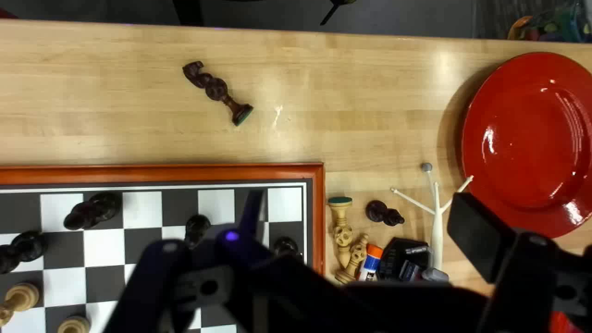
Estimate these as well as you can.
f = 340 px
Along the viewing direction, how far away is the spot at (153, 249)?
10.5 centimeters
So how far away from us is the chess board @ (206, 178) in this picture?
39.2 centimeters
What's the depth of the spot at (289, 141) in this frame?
42.9 centimeters
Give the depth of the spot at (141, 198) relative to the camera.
37.5 centimeters
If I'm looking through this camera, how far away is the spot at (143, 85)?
39.0 centimeters
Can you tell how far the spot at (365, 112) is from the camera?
45.0 centimeters
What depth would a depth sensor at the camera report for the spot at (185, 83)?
40.0 centimeters
